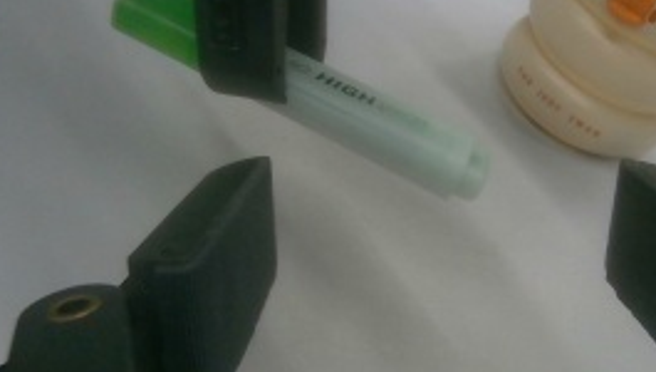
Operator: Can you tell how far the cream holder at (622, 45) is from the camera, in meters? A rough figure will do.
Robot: The depth is 0.22 meters.
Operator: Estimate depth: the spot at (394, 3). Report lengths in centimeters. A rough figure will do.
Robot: That's 31 centimeters.
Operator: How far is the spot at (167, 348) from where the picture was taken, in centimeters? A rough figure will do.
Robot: Estimated at 7 centimeters.
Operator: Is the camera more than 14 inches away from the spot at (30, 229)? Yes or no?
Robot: no
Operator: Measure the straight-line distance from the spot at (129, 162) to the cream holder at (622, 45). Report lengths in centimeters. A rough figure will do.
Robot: They're about 21 centimeters apart.
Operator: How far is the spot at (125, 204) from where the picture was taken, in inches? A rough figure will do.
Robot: Its depth is about 8 inches.
